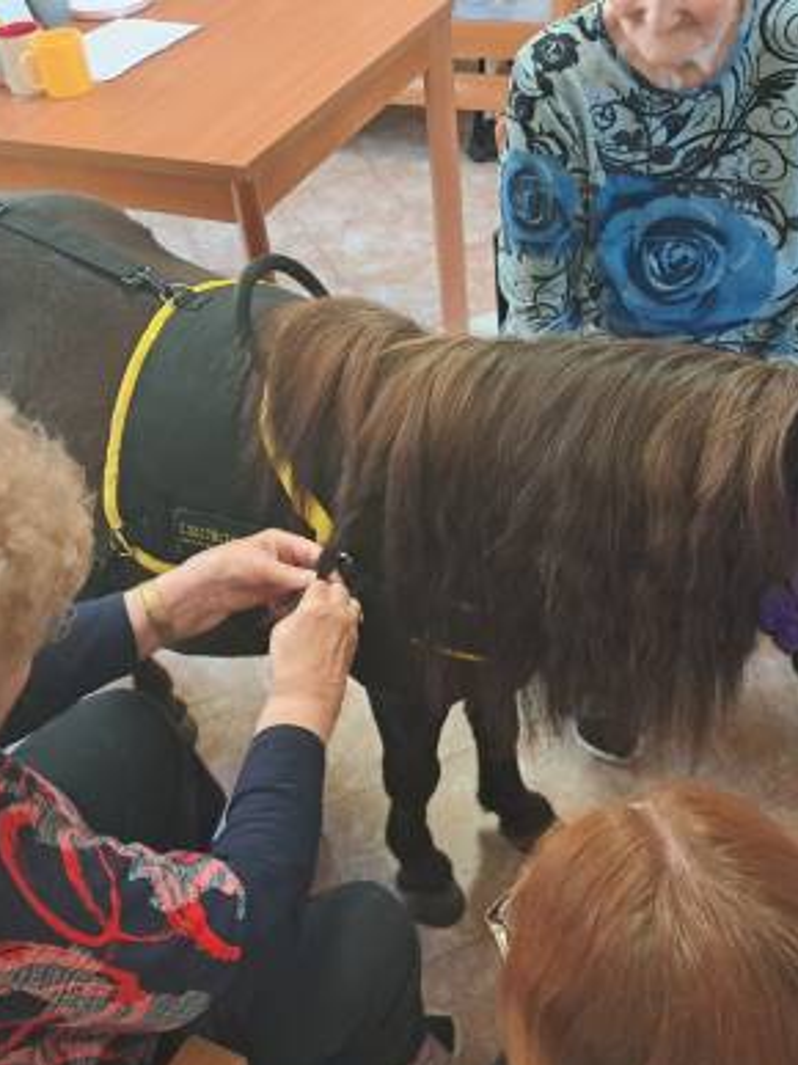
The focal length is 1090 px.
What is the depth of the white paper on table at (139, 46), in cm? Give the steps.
Edges: (91, 78), (197, 25)
True size ≈ 21.7 cm
Size in the image = √((197 − 91)² + (78 − 25)²) = 119 px
Distance from the camera = focal length × true size / size in the image = 1090 × 21.7 / 119 = 198.8 cm
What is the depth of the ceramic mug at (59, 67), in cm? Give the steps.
Edges: (59, 27), (59, 99)
True size ≈ 11.8 cm
Size in the image = 99 − 27 = 72 px
Distance from the camera = focal length × true size / size in the image = 1090 × 11.8 / 72 = 178.6 cm
